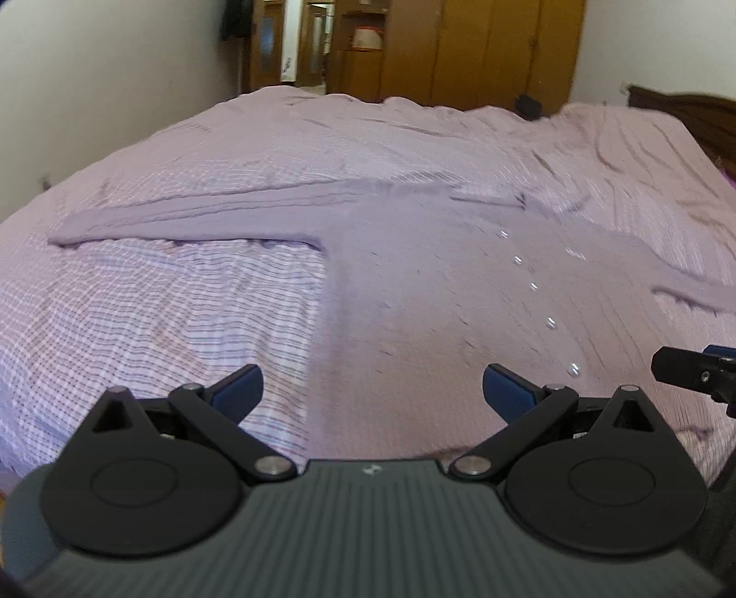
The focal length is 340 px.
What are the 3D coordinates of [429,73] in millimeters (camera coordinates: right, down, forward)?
(476, -1821, 2410)

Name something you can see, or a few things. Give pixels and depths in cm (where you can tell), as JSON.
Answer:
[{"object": "lilac knitted cardigan", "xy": [414, 294], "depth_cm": 33.1}, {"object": "pink checked sheet", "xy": [138, 313], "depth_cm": 25.2}, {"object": "dark headboard", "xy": [690, 115]}]

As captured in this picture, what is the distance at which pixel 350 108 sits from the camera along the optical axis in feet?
3.992

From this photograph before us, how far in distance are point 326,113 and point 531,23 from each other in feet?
8.155

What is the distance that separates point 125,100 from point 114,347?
222.3 centimetres

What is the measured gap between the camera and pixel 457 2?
1.997 m

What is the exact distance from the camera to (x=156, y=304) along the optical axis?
26.7 cm

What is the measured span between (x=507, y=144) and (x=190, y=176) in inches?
40.48

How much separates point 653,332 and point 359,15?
10.825ft

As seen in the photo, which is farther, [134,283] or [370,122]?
[370,122]

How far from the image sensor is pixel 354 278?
339 mm

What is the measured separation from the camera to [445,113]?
4.636ft

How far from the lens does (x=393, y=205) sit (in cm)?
49.3

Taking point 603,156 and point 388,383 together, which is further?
point 603,156

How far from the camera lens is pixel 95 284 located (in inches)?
10.65

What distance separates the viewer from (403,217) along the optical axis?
0.467m

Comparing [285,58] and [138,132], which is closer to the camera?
[138,132]

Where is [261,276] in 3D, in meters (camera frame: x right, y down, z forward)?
(-0.108, -0.016, 0.321)
